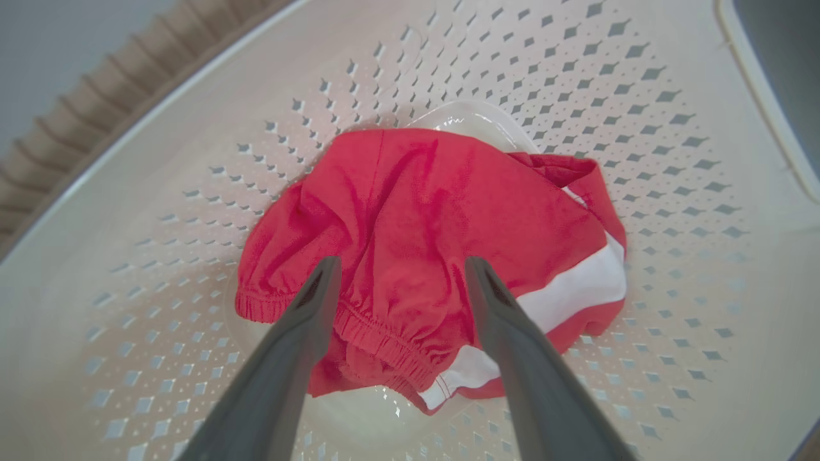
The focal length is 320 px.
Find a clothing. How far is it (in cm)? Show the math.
Location: (414, 199)
Endpoints: (246, 243), (623, 301)
Size in pixels = sqrt((623 - 246)**2 + (301 - 243)**2) = 381 px
True size ~ 20.2 cm
Distance = focal length * true size / size in pixels = 320 * 20.2 / 381 = 17.0 cm
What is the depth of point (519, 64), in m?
0.140
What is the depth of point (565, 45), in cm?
12.1
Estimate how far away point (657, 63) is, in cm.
10.5
